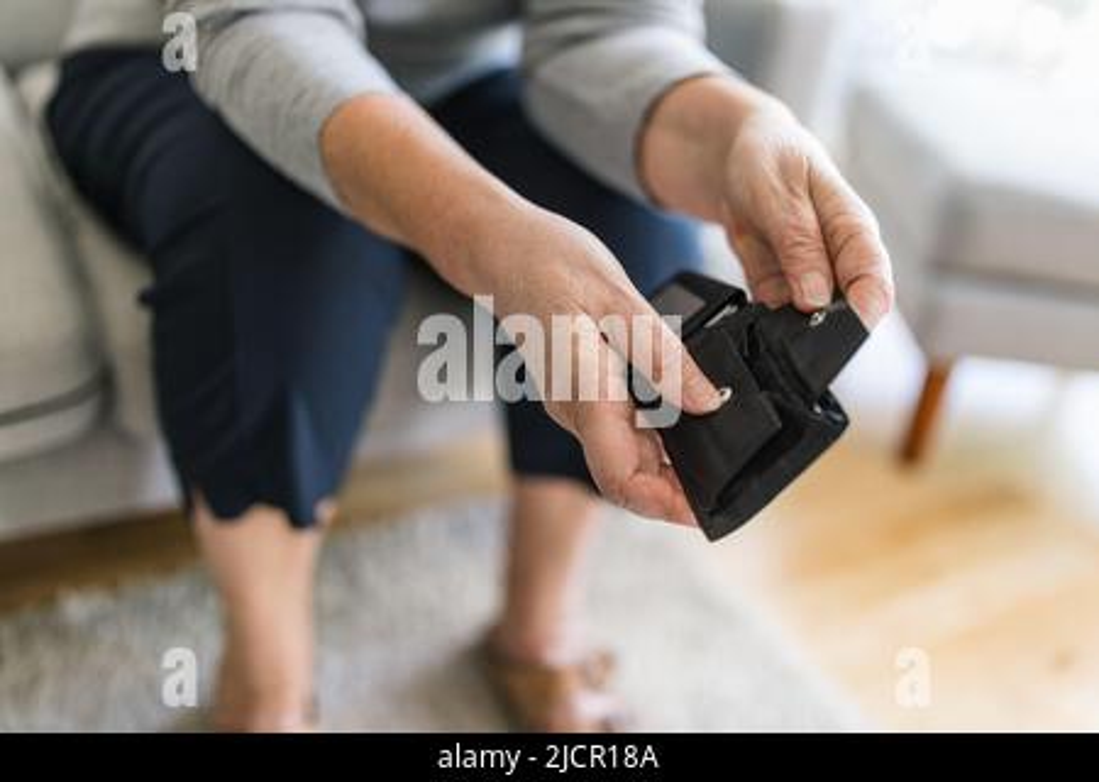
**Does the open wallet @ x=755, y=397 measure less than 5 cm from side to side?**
nope

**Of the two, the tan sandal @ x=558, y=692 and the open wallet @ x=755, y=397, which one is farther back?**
It's the tan sandal.

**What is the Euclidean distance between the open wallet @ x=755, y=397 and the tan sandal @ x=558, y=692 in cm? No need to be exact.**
The distance is about 45 cm.

